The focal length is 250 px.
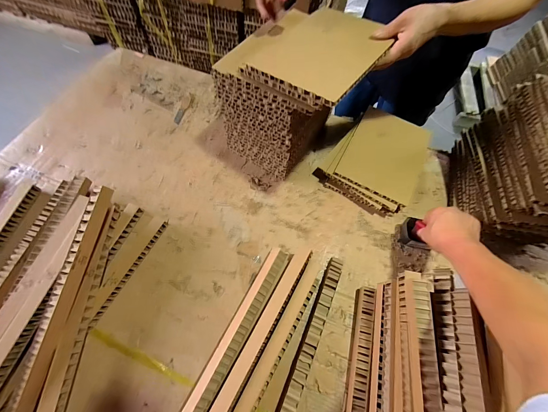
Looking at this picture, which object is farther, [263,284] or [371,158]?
[371,158]

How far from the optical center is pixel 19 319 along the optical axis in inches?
16.01

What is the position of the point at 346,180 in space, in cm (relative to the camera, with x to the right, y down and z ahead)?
(17.0, -5.9, 58.8)

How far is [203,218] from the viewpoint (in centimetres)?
58.8

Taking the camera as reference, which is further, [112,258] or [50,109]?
[50,109]

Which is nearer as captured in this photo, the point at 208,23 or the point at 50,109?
the point at 50,109

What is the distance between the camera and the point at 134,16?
39.99 inches

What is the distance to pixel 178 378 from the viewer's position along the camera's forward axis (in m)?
0.45

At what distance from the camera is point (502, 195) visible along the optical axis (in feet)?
1.65

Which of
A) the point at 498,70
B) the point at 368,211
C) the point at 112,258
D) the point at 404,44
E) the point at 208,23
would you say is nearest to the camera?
the point at 404,44

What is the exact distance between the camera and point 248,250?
556mm

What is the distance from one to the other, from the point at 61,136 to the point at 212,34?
0.60 m

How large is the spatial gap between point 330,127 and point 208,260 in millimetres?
486

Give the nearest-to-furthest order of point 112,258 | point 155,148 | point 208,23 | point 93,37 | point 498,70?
point 112,258 < point 155,148 < point 208,23 < point 498,70 < point 93,37

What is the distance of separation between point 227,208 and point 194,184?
110mm

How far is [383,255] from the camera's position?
55.9 centimetres

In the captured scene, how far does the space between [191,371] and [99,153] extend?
567 millimetres

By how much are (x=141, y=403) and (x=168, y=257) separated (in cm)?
25.1

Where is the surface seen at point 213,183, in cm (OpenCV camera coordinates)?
(-14.9, -5.6, 62.5)

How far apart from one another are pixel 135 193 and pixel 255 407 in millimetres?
510

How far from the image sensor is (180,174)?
2.073 ft

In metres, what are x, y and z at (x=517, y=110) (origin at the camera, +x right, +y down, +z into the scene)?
(0.490, -0.192, 0.507)

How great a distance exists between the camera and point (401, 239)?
0.57 m
